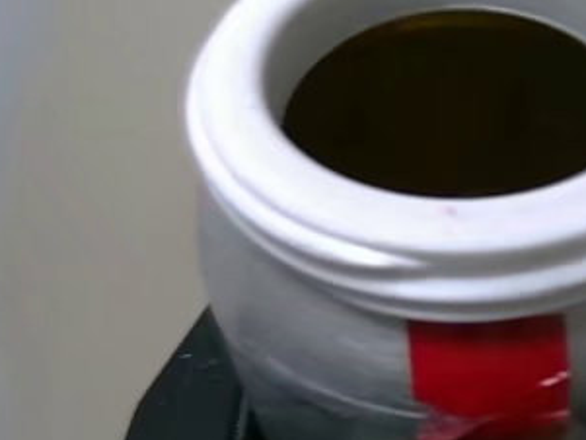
Give me the depth of the surface at (579, 376).
(A) 11 cm (B) 6 cm (C) 20 cm (D) 4 cm
(B)
How far does the camera sit from the surface at (269, 141)?
(A) 7 cm (B) 4 cm (C) 10 cm
(A)
Estimate how far from the lens the surface at (466, 312) is.
(A) 3 cm (B) 9 cm (C) 6 cm (D) 4 cm
(C)
The surface at (446, 100) — depth?
(A) 5 cm (B) 3 cm (C) 1 cm (D) 9 cm
(D)
depth from camera for the surface at (347, 115)
(A) 4 cm (B) 9 cm
(B)
Give the 3D distance separating the surface at (213, 349) and the surface at (446, 100).
(A) 4 cm (B) 3 cm
(A)
For this image, determine the depth of the surface at (347, 108).
(A) 13 cm (B) 9 cm
(B)
Give the depth of the surface at (213, 349) relative to the camera.
(A) 39 cm (B) 5 cm (C) 19 cm (D) 10 cm
(D)
